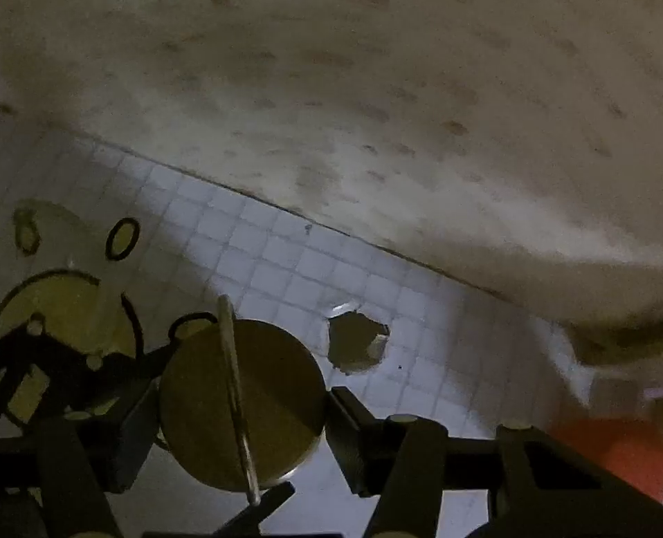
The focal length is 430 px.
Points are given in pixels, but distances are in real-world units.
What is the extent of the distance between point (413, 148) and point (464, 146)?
2.5 centimetres

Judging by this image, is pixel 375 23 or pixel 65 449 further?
pixel 375 23

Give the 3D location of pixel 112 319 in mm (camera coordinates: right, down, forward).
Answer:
(-153, 36, 279)

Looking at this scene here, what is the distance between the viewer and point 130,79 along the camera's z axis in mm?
214

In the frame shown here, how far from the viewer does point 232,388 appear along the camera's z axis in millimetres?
119

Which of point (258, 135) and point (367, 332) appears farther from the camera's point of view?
point (367, 332)

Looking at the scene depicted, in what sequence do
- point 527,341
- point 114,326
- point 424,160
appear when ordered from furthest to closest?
point 527,341 > point 114,326 > point 424,160

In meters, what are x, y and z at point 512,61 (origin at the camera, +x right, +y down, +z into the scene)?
(0.065, -0.070, 0.130)

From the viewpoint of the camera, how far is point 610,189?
0.548 ft

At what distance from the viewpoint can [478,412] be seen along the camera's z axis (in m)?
0.295

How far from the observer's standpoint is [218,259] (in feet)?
1.015

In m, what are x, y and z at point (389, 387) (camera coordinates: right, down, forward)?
(0.042, 0.081, 0.297)

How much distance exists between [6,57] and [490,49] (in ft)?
0.978

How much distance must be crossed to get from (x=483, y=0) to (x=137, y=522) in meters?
0.343

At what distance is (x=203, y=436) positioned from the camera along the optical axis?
118mm

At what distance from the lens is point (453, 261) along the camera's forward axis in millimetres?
300

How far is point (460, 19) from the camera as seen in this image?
0.121 meters

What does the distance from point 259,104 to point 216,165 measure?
0.098m

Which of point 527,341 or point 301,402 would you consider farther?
point 527,341

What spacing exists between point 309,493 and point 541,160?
0.794ft

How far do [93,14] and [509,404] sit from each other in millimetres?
358

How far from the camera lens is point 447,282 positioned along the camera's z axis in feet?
1.065

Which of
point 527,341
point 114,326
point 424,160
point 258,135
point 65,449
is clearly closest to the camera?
point 65,449
